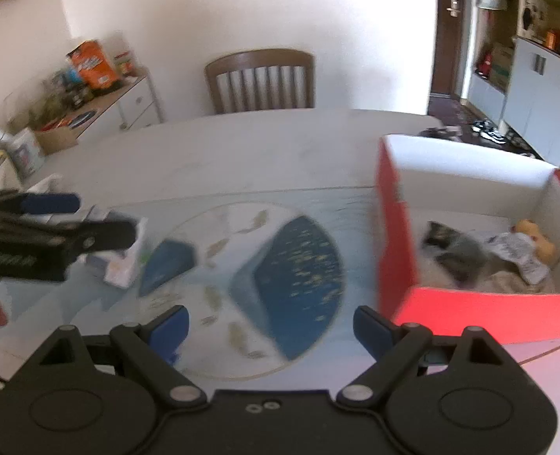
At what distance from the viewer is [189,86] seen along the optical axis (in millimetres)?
1168

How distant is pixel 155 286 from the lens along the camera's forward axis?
0.322 metres

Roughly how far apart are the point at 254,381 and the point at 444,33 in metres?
3.241

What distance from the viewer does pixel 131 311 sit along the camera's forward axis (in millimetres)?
298

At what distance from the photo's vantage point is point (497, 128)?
1.971m

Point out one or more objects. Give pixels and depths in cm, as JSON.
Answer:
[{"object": "red box", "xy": [392, 248], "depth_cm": 24.8}, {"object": "placemat", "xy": [279, 271], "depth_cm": 32.5}]

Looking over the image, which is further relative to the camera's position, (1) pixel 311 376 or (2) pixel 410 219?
(2) pixel 410 219

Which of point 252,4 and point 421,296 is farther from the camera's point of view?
point 252,4

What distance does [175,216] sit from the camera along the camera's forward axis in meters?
0.406

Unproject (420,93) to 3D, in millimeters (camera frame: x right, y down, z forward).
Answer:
(658, -635, 1154)

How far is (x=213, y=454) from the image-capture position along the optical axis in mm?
36

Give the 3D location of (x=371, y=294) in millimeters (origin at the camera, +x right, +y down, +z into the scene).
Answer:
(98, 70, 293)

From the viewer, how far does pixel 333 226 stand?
36.7 centimetres

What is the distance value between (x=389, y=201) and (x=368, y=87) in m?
1.111

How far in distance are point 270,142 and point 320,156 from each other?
0.344 ft

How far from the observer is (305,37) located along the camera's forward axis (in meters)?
1.019

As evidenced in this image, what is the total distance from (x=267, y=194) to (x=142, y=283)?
0.211 m

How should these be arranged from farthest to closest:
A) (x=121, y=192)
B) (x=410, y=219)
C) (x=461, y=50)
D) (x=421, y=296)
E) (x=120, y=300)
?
(x=461, y=50)
(x=121, y=192)
(x=410, y=219)
(x=120, y=300)
(x=421, y=296)
